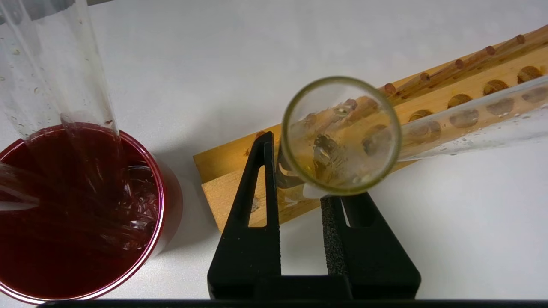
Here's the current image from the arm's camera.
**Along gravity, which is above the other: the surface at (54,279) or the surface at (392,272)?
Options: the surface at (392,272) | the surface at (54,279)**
the surface at (392,272)

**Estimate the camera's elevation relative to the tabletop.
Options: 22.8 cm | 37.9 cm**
22.8 cm

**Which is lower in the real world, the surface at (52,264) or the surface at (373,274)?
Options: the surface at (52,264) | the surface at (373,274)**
the surface at (52,264)

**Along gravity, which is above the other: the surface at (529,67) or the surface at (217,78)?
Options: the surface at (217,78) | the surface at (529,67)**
the surface at (529,67)

